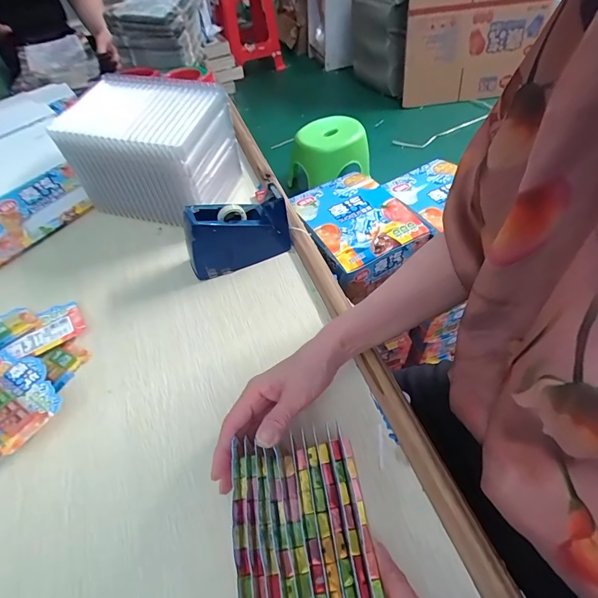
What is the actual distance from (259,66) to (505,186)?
96.19 inches

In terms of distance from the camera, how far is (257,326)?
1.506ft

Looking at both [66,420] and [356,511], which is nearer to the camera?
[356,511]

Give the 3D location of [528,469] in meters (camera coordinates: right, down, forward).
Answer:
(0.142, 0.106, 0.234)

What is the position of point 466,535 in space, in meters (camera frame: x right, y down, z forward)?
(0.137, 0.193, 0.309)

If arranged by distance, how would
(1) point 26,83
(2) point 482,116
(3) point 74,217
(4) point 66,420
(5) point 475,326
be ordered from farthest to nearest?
(2) point 482,116
(1) point 26,83
(3) point 74,217
(4) point 66,420
(5) point 475,326

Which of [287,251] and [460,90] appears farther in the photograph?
[460,90]

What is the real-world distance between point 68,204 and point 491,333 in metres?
0.619

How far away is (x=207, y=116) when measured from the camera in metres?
0.503

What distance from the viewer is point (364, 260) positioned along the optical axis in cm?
55.3

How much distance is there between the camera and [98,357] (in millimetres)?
450

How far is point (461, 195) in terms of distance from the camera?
35.2 centimetres

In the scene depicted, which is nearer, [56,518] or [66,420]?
[56,518]

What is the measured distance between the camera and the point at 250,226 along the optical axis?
486mm

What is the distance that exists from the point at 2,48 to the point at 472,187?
1155 mm

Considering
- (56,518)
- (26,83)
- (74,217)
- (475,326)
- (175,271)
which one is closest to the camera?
(475,326)

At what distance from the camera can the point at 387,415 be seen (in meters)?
0.379

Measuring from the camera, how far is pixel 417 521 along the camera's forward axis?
1.063 feet

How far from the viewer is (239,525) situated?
30.0cm

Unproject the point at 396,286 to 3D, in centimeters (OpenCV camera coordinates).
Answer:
(9.9, -1.3, 38.4)

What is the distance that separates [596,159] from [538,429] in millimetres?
149

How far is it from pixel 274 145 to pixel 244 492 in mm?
1837

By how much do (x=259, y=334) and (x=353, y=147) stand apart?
1.227 metres
